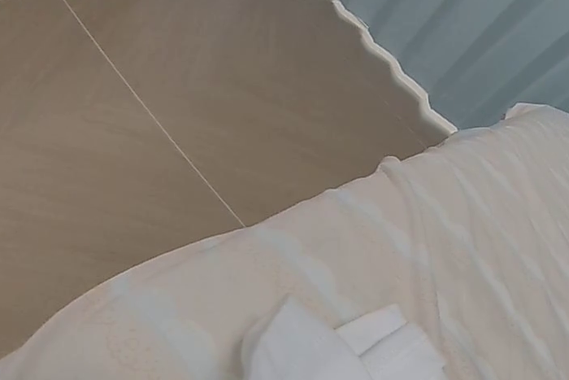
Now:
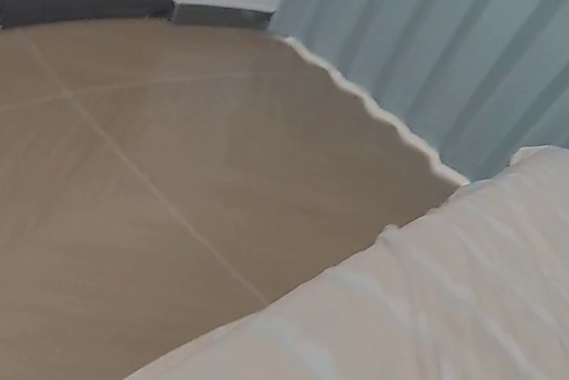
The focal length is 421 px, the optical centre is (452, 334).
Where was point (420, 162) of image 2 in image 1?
[410, 103]
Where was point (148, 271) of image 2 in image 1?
[124, 181]
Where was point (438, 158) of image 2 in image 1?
[428, 102]
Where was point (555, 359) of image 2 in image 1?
[540, 310]
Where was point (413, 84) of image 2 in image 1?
[413, 23]
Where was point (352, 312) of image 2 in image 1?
[355, 234]
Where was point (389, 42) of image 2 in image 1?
out of view
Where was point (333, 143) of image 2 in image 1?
[326, 72]
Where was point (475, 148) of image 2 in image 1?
[467, 97]
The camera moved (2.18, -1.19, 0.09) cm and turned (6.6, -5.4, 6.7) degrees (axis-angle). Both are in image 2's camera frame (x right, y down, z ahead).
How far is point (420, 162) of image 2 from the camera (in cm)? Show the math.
Match in image 1: (410, 103)
Lens distortion: too large to triangulate
Depth by eye ~ 152.7 cm
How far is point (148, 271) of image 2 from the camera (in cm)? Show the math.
Match in image 1: (124, 181)
Lens distortion: too large to triangulate
Depth by eye ~ 61.8 cm
